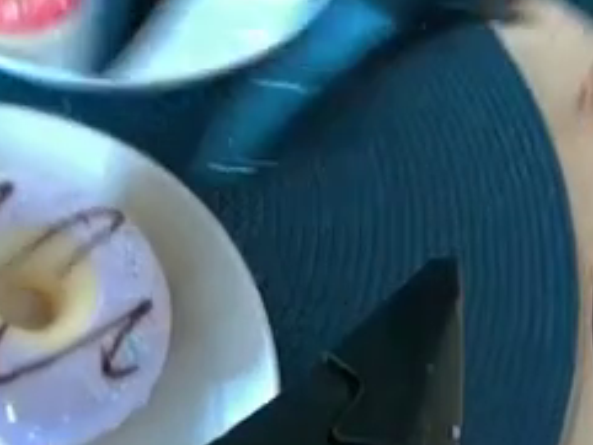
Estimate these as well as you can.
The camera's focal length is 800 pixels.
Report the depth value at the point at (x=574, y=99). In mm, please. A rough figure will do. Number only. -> 354
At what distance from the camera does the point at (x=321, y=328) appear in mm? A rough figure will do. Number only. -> 297
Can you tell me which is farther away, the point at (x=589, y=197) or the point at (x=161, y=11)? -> point at (x=589, y=197)
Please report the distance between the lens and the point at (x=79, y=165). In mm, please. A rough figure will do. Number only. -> 277
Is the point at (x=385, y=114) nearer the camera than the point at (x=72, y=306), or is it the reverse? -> point at (x=72, y=306)
